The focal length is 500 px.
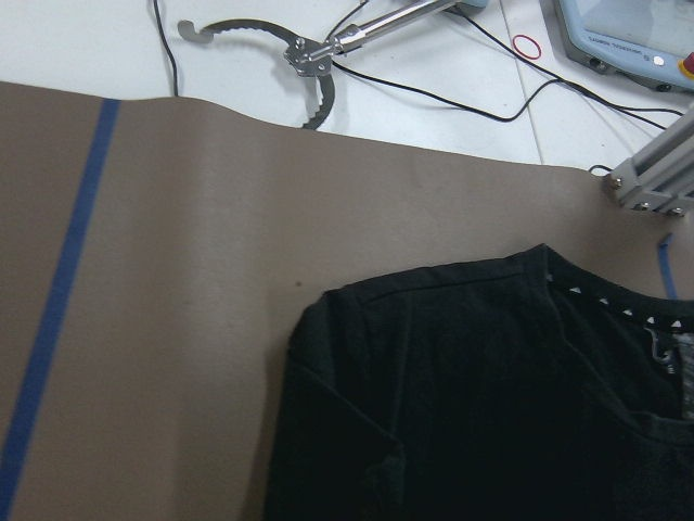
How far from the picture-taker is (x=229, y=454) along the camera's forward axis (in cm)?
24.0

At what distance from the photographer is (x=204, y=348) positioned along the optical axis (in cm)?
25.8

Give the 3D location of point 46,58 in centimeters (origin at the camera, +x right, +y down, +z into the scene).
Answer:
(-26.2, -17.9, 43.7)

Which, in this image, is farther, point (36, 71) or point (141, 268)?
point (36, 71)

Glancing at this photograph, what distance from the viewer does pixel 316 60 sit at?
495 mm

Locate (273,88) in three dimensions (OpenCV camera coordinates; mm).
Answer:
(-72, -171, 493)

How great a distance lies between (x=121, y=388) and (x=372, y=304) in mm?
137

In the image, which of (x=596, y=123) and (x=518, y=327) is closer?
(x=518, y=327)

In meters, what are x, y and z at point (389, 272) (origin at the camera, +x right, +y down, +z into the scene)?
(0.026, 0.006, 0.311)

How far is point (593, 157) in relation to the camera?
22.87 inches

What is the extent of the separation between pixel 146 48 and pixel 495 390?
1.407ft

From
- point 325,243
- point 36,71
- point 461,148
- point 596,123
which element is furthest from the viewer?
point 596,123

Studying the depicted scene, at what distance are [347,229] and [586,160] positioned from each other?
0.389 metres

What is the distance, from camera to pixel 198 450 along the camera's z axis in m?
0.237

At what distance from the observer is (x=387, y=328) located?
288 mm

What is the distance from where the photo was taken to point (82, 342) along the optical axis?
0.799 feet

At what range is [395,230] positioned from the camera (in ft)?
1.069

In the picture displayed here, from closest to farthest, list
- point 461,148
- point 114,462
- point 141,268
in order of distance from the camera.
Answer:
point 114,462 → point 141,268 → point 461,148

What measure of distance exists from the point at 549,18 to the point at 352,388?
2.106 ft

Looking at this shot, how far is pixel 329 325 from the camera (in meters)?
0.273

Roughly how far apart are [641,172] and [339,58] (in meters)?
0.317

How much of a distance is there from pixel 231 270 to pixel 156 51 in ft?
0.996

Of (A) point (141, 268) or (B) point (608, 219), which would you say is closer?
(A) point (141, 268)
